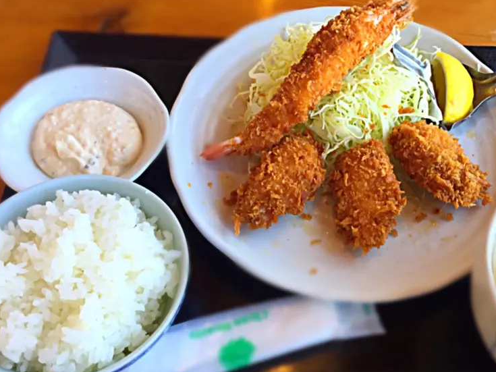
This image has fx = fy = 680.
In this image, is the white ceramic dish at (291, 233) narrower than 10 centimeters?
No.
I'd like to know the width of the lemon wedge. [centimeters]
3 centimeters.
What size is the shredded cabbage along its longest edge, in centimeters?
14 centimeters.
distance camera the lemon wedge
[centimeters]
49 centimeters.
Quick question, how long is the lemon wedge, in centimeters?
5 centimeters.
